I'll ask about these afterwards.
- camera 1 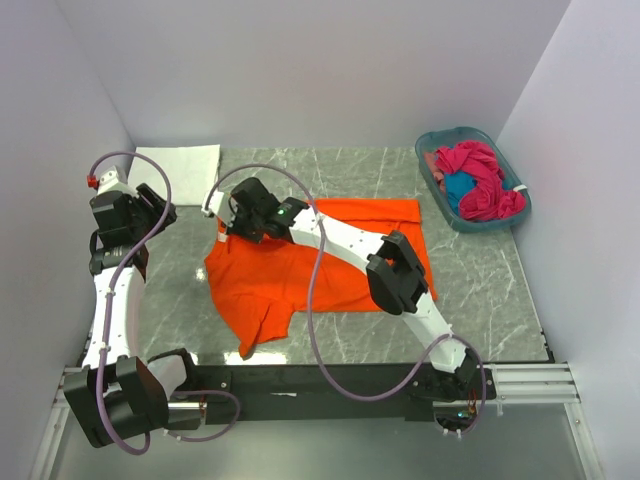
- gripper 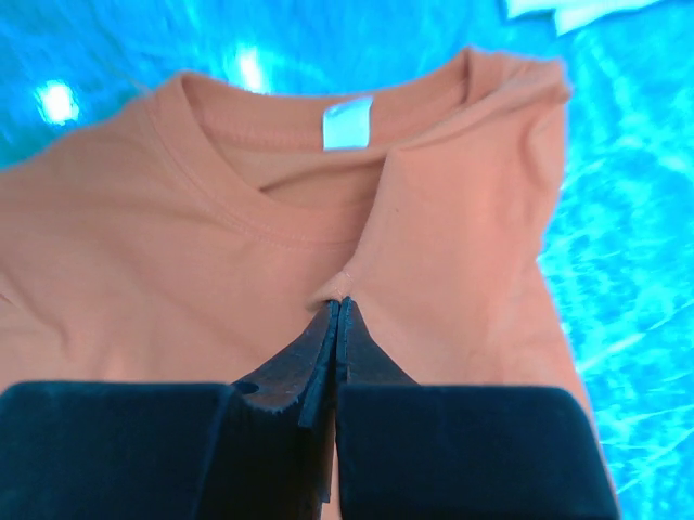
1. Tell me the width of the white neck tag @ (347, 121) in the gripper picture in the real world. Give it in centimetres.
2.7
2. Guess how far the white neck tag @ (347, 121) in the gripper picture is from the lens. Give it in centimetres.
23.5
